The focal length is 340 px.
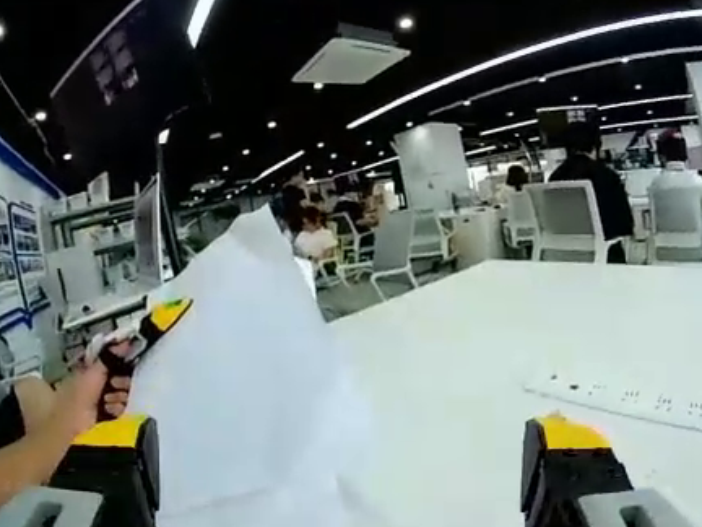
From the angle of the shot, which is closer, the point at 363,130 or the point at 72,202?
the point at 72,202

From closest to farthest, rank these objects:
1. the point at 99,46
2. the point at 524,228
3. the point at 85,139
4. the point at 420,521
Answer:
1. the point at 420,521
2. the point at 99,46
3. the point at 85,139
4. the point at 524,228

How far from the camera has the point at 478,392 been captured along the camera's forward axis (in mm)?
355

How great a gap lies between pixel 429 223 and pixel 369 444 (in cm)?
333.1

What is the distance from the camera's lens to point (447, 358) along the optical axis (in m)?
0.461

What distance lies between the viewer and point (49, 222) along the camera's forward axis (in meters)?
3.369

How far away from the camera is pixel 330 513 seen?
0.219 m

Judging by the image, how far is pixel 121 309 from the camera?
0.588m

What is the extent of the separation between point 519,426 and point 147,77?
0.924 m

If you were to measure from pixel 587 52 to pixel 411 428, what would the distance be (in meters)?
5.428

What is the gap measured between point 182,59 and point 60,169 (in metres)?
5.099

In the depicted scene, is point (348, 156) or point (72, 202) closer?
point (72, 202)

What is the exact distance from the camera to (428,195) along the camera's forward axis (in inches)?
215.53

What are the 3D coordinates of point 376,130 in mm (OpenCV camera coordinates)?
(431, -2220, 5421)

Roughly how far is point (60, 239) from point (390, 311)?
530.9 centimetres

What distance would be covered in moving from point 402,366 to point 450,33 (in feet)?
12.974

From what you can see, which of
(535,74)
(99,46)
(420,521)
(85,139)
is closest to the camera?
(420,521)

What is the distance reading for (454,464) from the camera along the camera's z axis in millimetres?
251

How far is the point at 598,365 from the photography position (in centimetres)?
32.6

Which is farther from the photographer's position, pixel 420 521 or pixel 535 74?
pixel 535 74

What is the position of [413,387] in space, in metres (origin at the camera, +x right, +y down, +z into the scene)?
(0.078, 0.154, 0.400)

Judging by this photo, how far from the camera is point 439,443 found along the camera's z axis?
28.6 cm

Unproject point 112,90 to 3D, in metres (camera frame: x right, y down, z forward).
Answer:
(-0.598, -0.445, 0.627)
